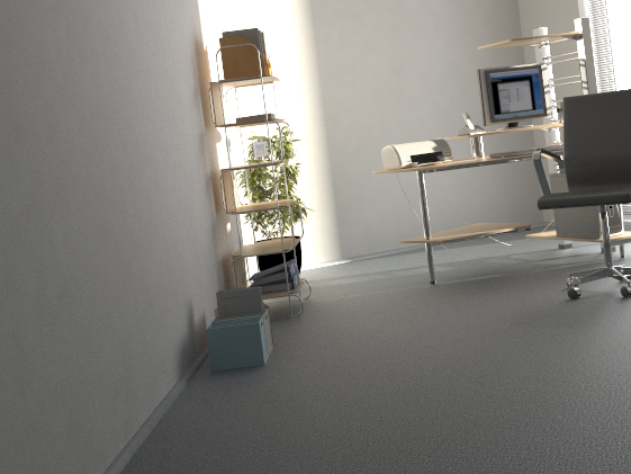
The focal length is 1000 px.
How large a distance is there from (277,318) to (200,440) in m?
2.23

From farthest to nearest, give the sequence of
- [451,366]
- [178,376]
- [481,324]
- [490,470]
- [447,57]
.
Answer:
[447,57], [481,324], [178,376], [451,366], [490,470]

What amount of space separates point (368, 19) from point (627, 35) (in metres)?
2.02

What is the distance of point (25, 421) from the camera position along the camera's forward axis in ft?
8.63

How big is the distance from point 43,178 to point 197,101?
2.70 metres

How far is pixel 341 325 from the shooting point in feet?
17.3

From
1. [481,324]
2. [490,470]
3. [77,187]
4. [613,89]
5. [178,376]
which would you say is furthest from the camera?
[613,89]

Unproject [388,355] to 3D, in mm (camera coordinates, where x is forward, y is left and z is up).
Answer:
(4442, -324, -519)

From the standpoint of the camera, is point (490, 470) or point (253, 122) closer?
point (490, 470)

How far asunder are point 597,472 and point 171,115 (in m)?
2.85

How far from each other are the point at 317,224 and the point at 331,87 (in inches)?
42.5

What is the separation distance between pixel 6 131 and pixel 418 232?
5684 millimetres

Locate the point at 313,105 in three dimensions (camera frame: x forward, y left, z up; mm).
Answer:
(7713, 17, 1024)

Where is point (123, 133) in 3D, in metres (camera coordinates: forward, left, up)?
(3.90, 0.75, 0.40)

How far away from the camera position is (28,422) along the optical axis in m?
2.65

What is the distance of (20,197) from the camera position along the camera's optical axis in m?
2.75

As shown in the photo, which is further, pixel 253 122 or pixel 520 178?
pixel 520 178

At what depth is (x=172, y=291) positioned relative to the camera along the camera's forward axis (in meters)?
4.46

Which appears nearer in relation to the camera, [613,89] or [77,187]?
[77,187]

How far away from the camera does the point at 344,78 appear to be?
7807 mm

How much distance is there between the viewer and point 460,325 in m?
4.86

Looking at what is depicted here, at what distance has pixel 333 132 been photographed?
779cm

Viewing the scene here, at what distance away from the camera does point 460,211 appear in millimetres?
8268
